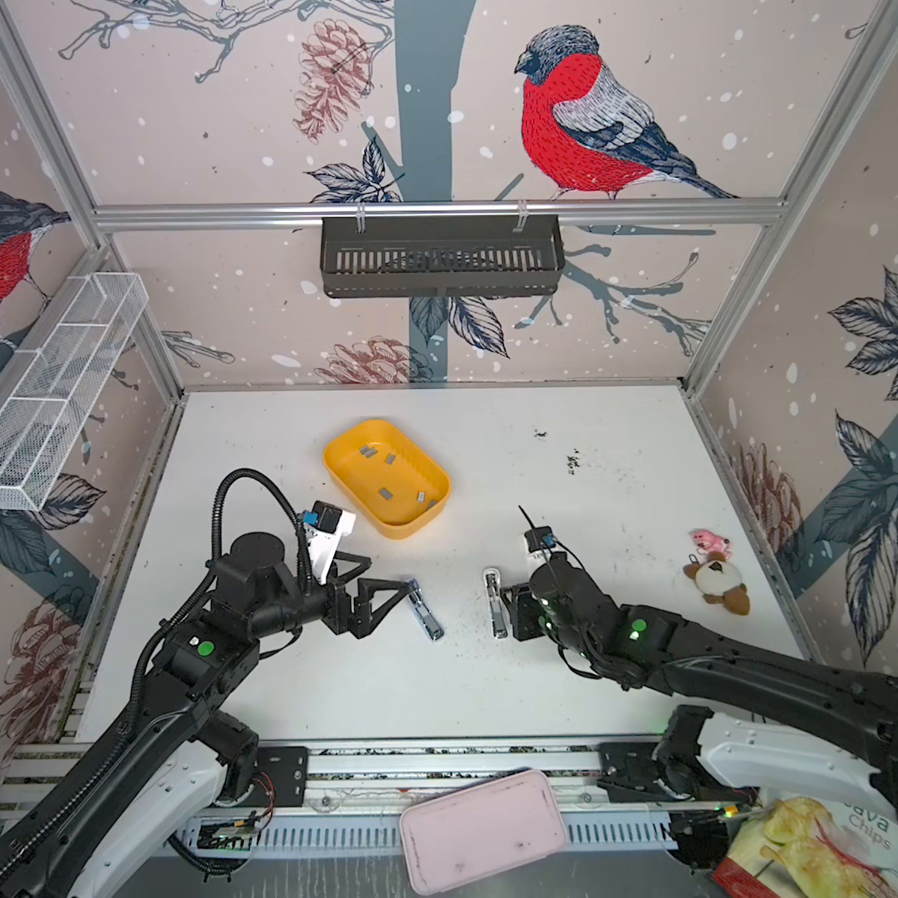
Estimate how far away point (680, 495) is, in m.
1.033
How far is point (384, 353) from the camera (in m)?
1.222
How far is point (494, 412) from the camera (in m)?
1.198
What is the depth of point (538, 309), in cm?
114.1
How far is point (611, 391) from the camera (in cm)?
125.0
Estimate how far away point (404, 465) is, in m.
1.089
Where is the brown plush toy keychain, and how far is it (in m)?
(709, 567), 0.919 m
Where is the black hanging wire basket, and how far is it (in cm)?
(407, 258), 107.4 cm
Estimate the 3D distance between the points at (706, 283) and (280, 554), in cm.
97.7
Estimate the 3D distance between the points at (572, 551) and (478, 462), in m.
0.394
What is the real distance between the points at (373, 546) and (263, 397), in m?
0.469
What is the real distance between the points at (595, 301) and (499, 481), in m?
0.424
